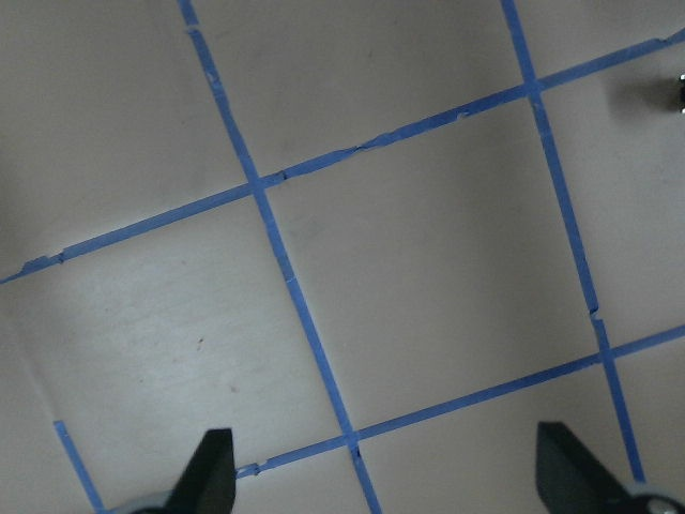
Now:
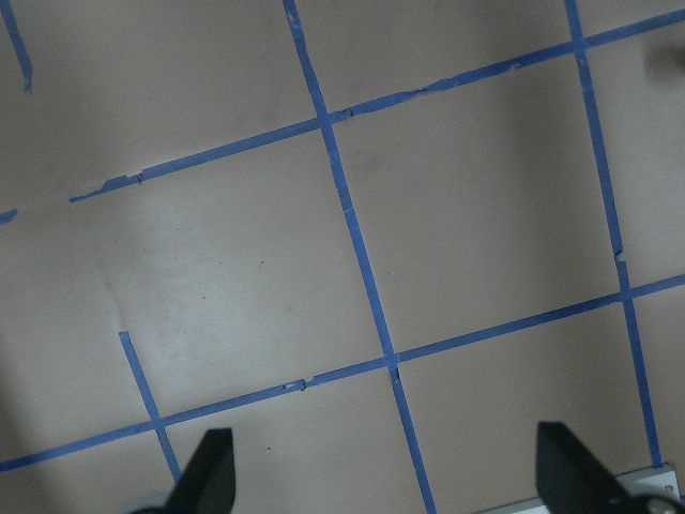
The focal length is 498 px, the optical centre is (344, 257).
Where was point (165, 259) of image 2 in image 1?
[96, 343]
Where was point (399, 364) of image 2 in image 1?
[360, 442]
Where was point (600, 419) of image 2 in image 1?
hidden
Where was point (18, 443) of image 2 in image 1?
out of view
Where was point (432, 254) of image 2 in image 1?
[387, 322]
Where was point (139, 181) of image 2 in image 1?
[61, 261]
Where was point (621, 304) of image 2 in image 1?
[601, 366]
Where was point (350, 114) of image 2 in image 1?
[284, 177]
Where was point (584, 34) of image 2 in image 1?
[538, 75]
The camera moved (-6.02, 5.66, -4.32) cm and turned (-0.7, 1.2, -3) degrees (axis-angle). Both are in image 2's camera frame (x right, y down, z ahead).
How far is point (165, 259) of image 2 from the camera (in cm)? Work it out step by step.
Same point in image 1: (96, 343)
Lens distortion: small
With the camera's turn undone = (96, 343) rotated by (0.7, -1.2, 3) degrees = (79, 324)
Shift in x = 79 - 165 = -86 px
Pixels from centre = 79 - 344 = -265 px
Depth = (focal length * move right - pixels from centre * move ahead) / shift = (498 * (-6.02) - (-265) * (-4.32)) / (-86) = (-2997.96 - 1144.8) / (-86) = -4142.76 / (-86) = 48.2 cm
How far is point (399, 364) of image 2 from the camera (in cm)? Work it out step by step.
Same point in image 1: (360, 442)
Lens distortion: small
With the camera's turn undone = (360, 442) rotated by (0.7, -1.2, 3) degrees = (340, 435)
Shift in y = 435 - 364 = 71 px
Pixels from centre = 435 - 257 = 178 px
Depth = (focal length * move down - pixels from centre * move ahead) / shift = (498 * 5.66 - 178 * (-4.32)) / 71 = (2818.68 - (-768.96)) / 71 = 3587.64 / 71 = 50.5 cm
